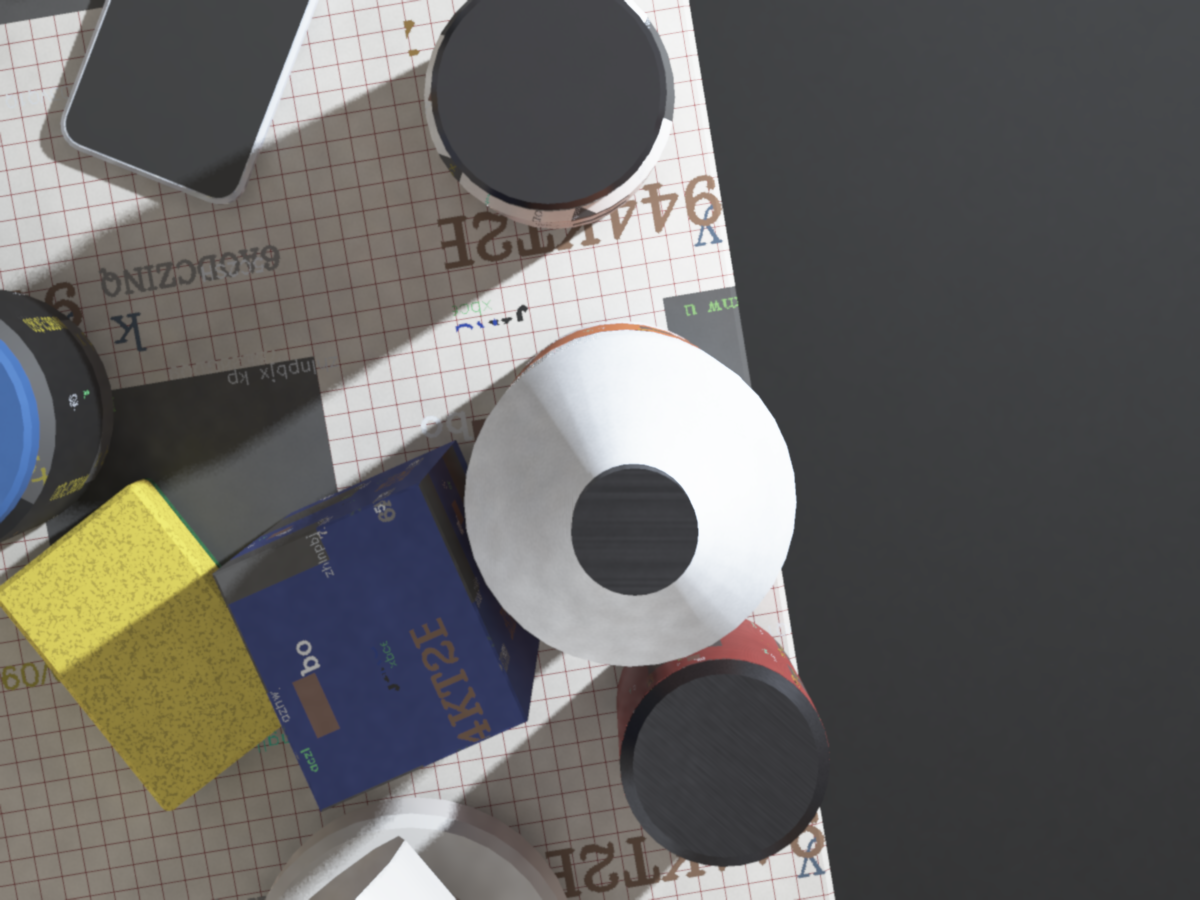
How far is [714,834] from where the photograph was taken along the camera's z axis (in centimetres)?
77.9

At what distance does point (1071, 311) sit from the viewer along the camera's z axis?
1737 mm

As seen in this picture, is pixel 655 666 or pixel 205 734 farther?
pixel 205 734

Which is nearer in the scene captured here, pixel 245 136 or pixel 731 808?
pixel 731 808

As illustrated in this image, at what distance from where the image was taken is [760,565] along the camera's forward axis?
25.58 inches

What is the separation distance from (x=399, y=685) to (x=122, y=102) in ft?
0.902

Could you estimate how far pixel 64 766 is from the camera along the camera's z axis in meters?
0.900

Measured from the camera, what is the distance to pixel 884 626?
1.752m

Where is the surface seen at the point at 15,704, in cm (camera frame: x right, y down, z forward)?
(-21.1, 9.2, 89.9)

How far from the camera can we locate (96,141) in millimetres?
877

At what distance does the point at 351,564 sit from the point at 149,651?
185 millimetres

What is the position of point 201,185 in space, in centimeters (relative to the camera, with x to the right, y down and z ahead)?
(-14.1, -9.3, 87.8)

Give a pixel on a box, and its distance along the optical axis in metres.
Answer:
(380,629), 0.709 metres

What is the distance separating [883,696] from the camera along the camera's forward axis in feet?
5.760

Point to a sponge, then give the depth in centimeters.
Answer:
(145, 642), 86.6 centimeters

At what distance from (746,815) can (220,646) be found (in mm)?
204

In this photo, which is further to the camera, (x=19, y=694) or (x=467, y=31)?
(x=19, y=694)

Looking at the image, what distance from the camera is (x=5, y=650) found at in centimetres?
89.7

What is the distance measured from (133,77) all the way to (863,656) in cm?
98.5
